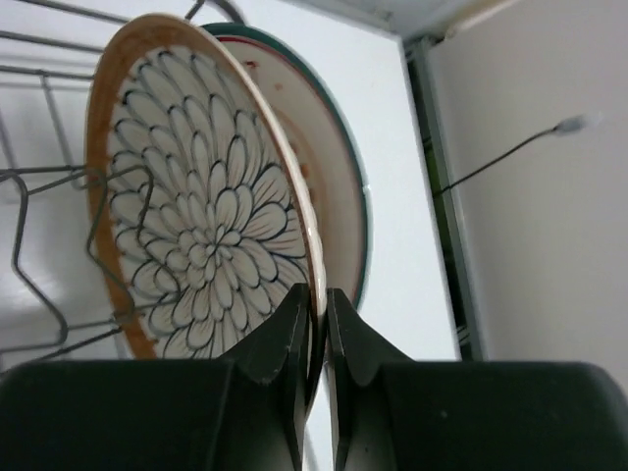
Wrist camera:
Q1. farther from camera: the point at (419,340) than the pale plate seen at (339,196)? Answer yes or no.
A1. yes

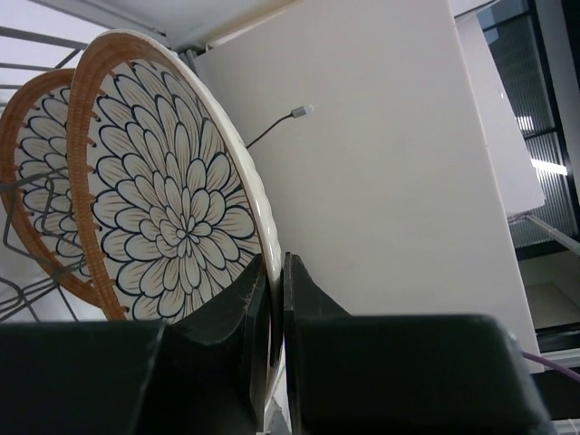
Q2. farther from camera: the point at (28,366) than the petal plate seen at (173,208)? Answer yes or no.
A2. no

